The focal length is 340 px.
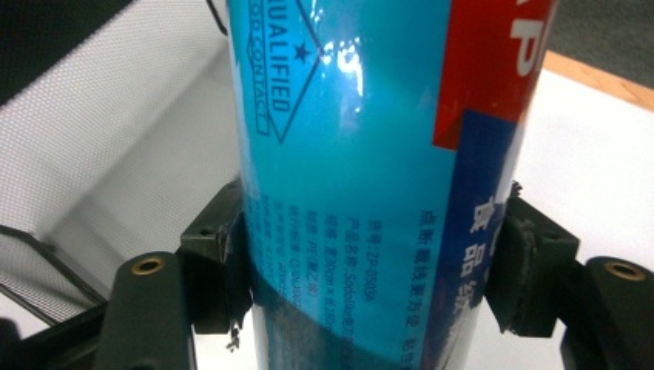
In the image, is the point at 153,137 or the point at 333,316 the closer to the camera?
the point at 333,316

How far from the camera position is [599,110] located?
1.055 ft

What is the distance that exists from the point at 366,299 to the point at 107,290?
0.32 m

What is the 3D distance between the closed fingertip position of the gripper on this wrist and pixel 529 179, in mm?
258

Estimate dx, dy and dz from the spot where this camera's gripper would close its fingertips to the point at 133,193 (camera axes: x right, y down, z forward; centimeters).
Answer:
(-20.2, -0.1, 22.2)

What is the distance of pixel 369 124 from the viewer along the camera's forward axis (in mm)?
50

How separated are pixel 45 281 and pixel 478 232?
0.32 metres

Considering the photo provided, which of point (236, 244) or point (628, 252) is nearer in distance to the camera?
point (236, 244)

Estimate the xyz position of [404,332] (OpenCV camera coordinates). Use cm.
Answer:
(1.6, 2.9, 6.7)

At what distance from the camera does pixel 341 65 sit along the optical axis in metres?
0.05

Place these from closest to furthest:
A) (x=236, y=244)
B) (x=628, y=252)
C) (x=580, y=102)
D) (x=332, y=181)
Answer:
(x=332, y=181) < (x=236, y=244) < (x=628, y=252) < (x=580, y=102)

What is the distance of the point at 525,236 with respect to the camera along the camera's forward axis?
7.4 centimetres

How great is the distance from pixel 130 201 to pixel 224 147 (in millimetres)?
106

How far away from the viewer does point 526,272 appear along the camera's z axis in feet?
0.24

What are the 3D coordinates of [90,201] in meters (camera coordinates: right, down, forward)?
(-0.237, 0.015, 0.335)

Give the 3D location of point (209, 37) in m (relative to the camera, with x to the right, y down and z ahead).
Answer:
(-0.133, -0.169, 0.379)

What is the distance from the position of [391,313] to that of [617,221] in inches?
12.51

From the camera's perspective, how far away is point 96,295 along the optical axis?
292 millimetres

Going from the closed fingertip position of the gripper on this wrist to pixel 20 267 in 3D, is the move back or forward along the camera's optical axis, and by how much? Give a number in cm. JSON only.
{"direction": "forward", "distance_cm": 13.9}

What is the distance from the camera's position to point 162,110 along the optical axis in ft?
1.21

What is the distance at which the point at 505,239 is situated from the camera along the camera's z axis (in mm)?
81

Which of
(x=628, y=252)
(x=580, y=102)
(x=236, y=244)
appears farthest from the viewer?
(x=580, y=102)

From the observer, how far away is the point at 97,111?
0.34m

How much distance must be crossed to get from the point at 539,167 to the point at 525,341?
0.497 ft

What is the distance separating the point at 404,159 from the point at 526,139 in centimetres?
32.2

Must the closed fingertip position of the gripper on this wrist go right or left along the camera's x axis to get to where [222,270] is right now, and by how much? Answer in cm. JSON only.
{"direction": "left", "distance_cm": 3.1}
